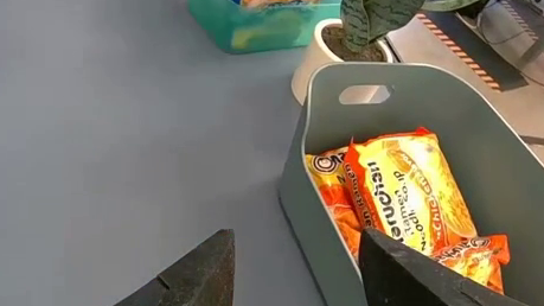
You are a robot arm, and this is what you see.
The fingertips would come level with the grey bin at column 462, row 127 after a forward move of 25cm.
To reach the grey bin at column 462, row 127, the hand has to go right.
